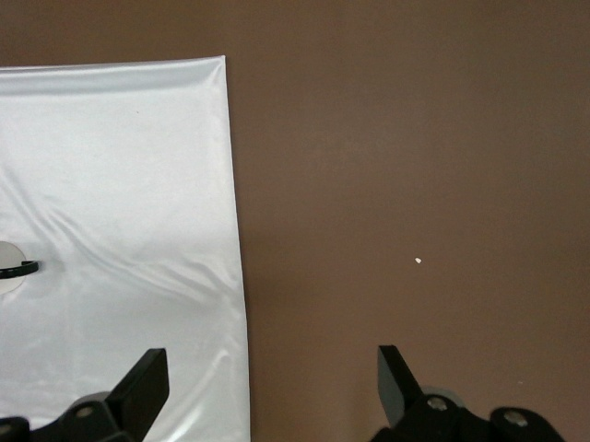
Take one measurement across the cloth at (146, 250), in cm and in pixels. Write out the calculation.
Actual span ~ 35.9 cm
Edges: (25, 253), (237, 249)
Span in the image = sqrt((237 - 25)**2 + (253 - 249)**2) = 212 px
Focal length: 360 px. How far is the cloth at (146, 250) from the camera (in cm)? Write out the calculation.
Distance = focal length * actual span / span in the image = 360 * 35.9 / 212 = 61.0 cm
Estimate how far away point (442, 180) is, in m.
0.59
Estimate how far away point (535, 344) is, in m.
0.62
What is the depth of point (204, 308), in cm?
60.8
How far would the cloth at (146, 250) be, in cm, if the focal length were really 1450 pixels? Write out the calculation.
Distance = focal length * actual span / span in the image = 1450 * 35.9 / 212 = 245.5 cm
